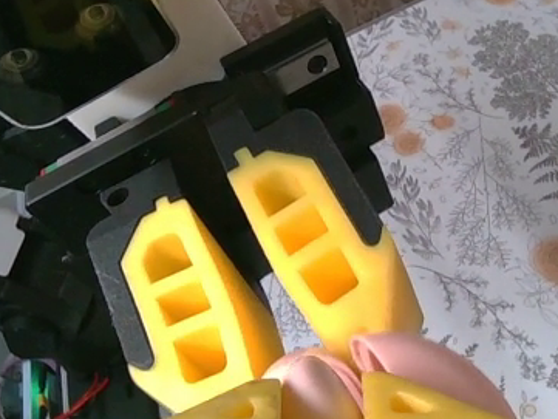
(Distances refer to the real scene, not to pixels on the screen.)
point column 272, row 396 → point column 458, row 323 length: 38.9 cm
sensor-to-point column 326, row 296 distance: 13.0 cm
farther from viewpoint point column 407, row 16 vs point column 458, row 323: point column 407, row 16
